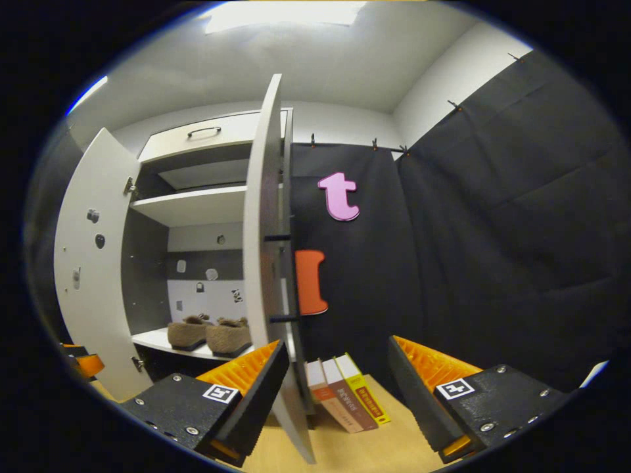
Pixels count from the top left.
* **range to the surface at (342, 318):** 82.2 cm
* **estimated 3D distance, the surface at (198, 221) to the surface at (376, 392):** 109.2 cm
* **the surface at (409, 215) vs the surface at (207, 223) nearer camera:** The surface at (207, 223)
